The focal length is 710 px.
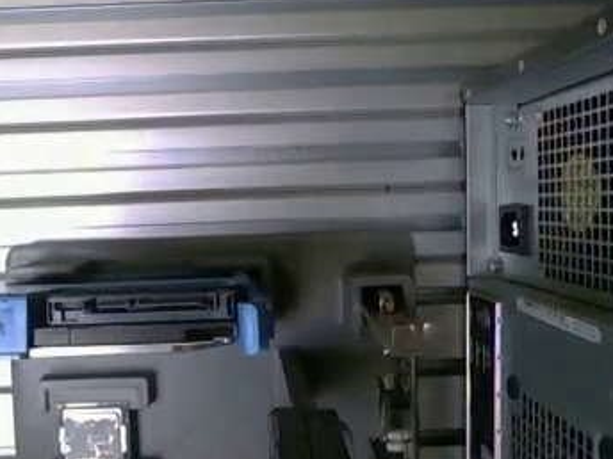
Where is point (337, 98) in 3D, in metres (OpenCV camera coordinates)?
(0.016, -0.070, 0.378)

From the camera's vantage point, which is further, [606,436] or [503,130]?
[503,130]

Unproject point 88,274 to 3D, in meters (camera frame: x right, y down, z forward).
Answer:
(-0.112, 0.023, 0.353)

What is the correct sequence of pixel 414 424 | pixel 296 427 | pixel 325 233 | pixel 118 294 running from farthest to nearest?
pixel 325 233
pixel 414 424
pixel 118 294
pixel 296 427

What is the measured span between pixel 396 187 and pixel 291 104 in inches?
2.82

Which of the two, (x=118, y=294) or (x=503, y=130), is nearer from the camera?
(x=118, y=294)

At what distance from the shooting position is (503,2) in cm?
38.3

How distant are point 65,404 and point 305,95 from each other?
206 millimetres

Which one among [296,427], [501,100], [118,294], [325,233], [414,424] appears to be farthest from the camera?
[325,233]

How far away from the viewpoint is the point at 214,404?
1.214 feet

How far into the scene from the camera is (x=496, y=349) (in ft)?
1.095

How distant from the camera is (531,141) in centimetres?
32.8

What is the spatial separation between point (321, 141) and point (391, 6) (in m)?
0.081

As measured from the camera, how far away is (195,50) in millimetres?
371

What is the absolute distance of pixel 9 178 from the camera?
365mm

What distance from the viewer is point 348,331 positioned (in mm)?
377

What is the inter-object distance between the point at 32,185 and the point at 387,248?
7.57 inches

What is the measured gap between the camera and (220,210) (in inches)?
14.76

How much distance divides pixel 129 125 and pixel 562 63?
0.703ft

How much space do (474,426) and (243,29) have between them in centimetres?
24.0

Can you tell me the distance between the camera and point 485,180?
0.377 meters

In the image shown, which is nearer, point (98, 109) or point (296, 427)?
point (296, 427)

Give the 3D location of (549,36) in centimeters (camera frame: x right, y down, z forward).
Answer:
(12.9, -10.3, 38.6)
